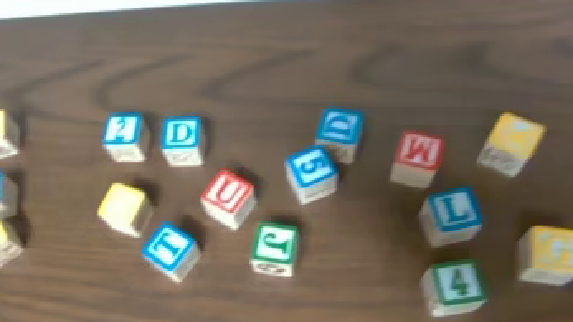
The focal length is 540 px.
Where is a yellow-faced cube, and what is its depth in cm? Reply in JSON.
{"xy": [124, 212], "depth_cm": 42.4}
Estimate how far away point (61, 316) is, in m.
0.432
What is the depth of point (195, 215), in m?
0.446
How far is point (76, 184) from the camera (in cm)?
47.9
